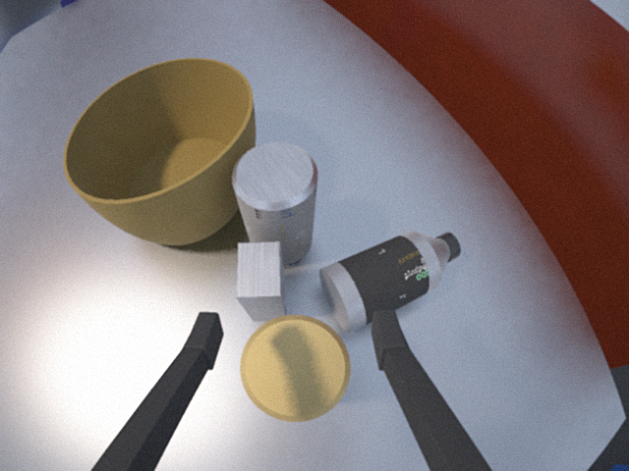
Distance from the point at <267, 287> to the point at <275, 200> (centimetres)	6
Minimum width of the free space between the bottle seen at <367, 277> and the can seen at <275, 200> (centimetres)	3
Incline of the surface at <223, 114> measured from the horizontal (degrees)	79
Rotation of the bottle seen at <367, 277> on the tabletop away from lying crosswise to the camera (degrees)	25
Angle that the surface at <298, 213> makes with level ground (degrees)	90
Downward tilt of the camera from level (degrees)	63
